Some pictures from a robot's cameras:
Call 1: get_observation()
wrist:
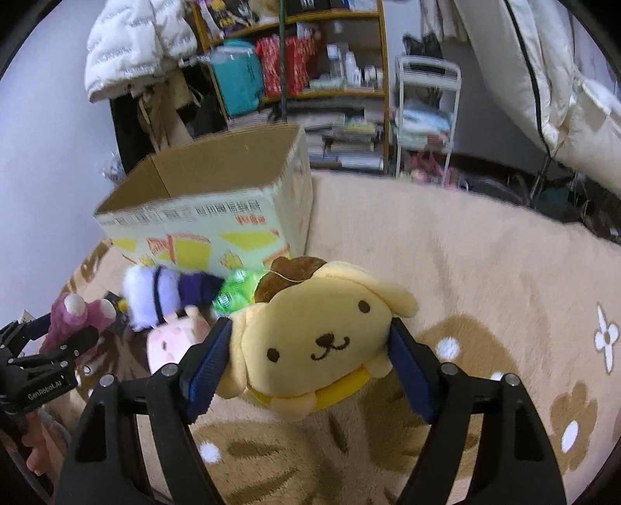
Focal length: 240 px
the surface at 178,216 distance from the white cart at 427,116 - 81.0 centimeters
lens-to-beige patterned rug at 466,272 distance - 22.0 centimeters
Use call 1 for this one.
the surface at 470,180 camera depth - 89.1 centimeters
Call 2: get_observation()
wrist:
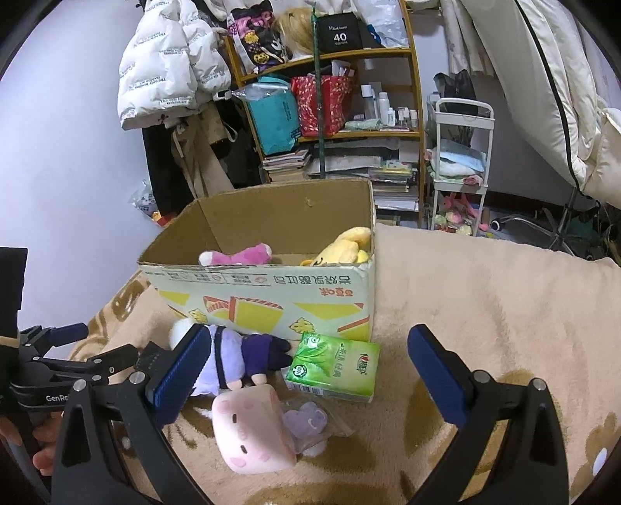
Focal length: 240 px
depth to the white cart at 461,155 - 65.2 centimeters
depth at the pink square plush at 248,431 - 13.7 centimeters
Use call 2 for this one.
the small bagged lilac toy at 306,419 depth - 15.4 centimeters
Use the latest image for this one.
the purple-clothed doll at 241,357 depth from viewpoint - 19.7 centimeters
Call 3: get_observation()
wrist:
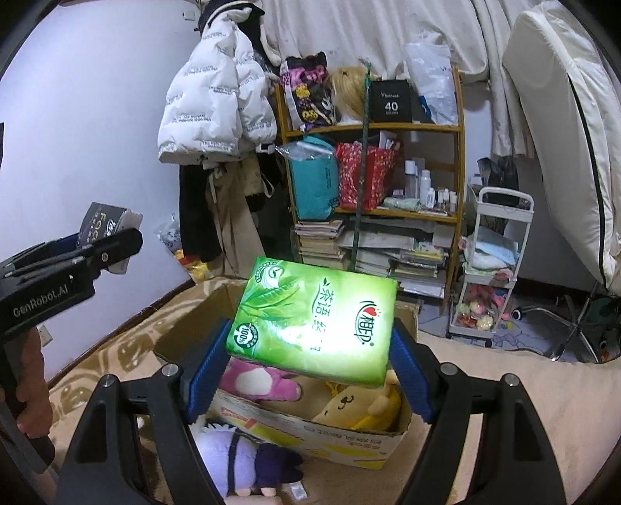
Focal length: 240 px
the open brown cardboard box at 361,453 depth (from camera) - 14.2 centimeters
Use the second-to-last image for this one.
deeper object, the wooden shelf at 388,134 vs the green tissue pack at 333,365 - the wooden shelf
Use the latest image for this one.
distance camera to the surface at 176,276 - 117.8 centimeters
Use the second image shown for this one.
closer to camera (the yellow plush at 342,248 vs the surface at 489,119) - the yellow plush at 342,248
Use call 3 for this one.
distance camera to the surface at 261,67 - 71.8 centimeters
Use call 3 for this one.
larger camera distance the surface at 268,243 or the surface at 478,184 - the surface at 268,243
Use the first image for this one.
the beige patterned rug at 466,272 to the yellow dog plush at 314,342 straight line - 20.9 centimeters
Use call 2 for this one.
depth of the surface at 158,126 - 73.8 centimeters
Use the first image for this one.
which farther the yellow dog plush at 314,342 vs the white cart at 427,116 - the white cart
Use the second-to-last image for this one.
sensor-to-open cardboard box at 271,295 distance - 19.2 centimeters
